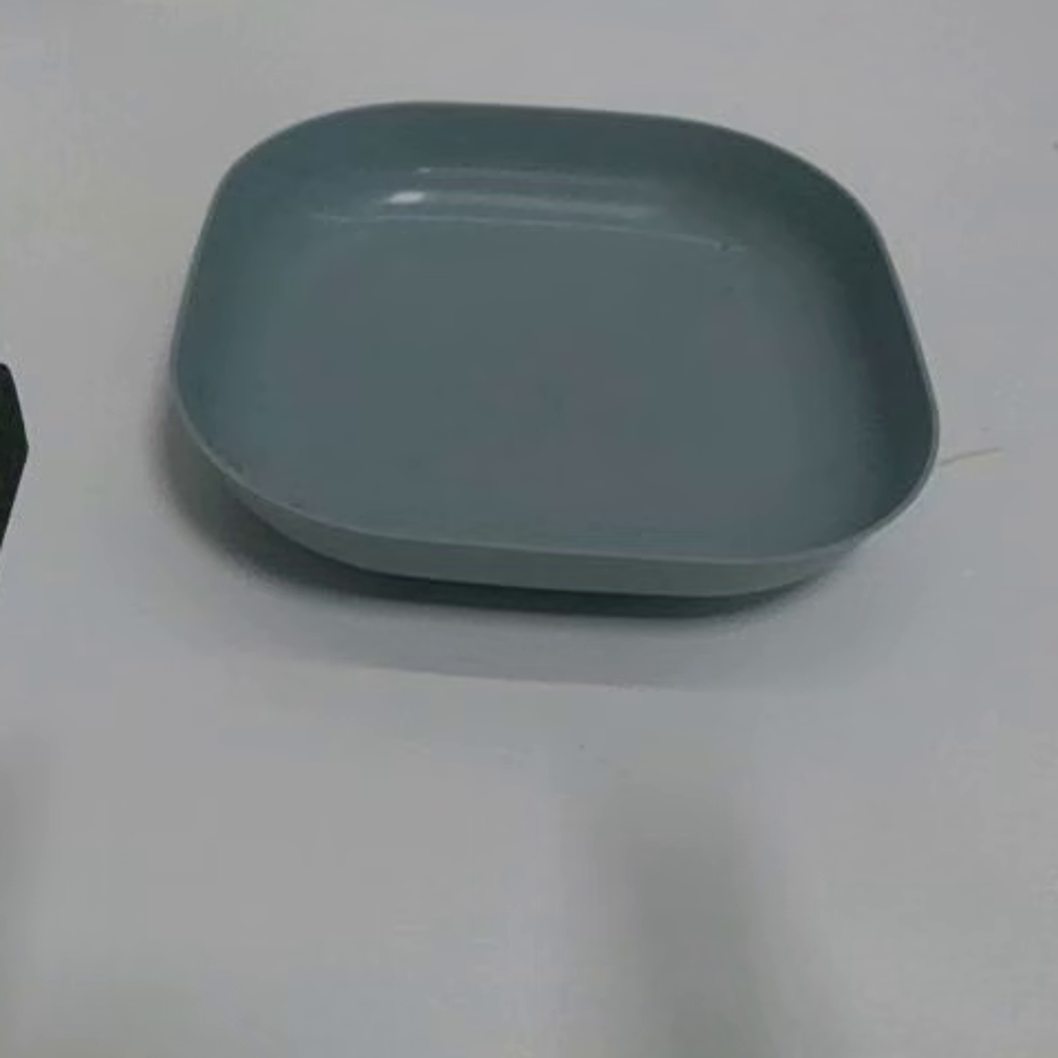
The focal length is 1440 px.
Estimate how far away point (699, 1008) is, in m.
0.197
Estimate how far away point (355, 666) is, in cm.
23.7
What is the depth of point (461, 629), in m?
0.244
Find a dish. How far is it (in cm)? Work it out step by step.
Location: (560, 355)
Endpoints: (178, 323), (930, 377)
Size in the image = sqrt((930 - 178)^2 + (377 - 323)^2) = 754 px
Physical size ≈ 13.9 cm
Depth = focal length * physical size / size in the image = 1440 * 13.9 / 754 = 26.5 cm
